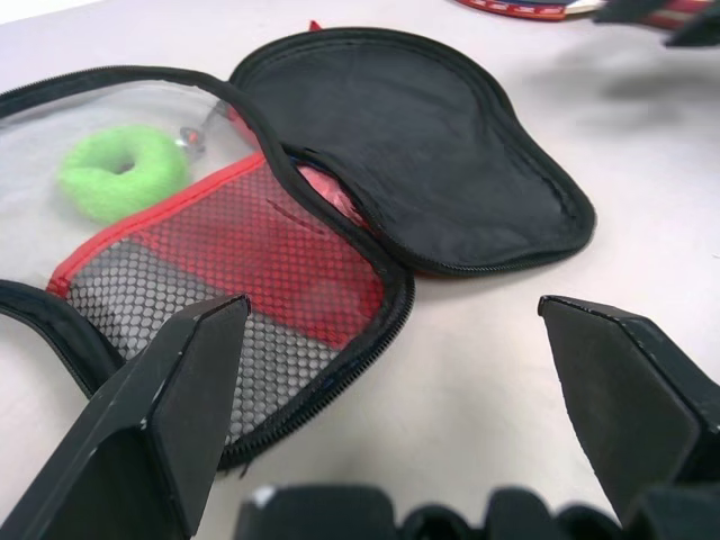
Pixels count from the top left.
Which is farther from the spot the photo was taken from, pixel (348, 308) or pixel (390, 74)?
Pixel (390, 74).
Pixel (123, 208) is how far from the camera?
Around 18.5 centimetres.
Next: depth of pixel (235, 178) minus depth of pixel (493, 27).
Around -16.6 centimetres.
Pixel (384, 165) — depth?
Around 22.9 centimetres.
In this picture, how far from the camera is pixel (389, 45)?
Around 32.8 centimetres.
